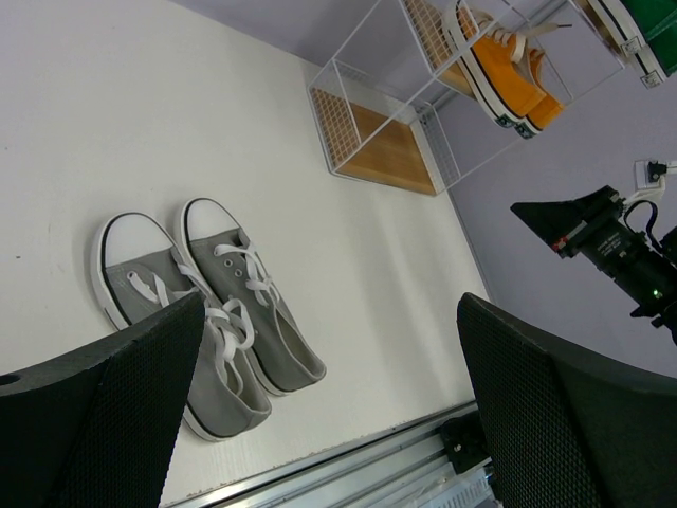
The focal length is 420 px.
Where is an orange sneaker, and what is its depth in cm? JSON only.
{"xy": [506, 95], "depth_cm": 57.4}
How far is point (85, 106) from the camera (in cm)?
48.1
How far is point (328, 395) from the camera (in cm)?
52.2
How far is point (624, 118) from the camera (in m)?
0.798
